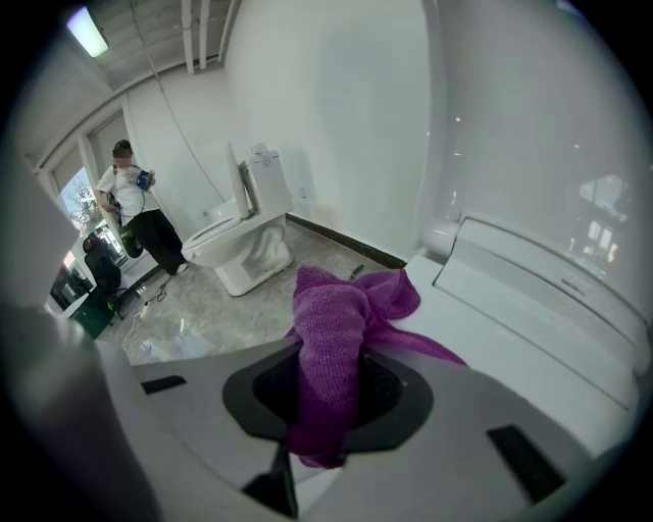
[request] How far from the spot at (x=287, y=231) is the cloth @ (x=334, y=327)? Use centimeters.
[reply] 157.4 cm
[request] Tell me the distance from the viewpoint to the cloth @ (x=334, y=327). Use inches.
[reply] 3.0 in
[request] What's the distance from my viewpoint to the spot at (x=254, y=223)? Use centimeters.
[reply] 74.3 cm
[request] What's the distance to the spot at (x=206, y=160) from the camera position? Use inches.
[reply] 63.6 in
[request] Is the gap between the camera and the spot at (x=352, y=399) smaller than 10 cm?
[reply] yes
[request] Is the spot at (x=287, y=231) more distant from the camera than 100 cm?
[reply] yes
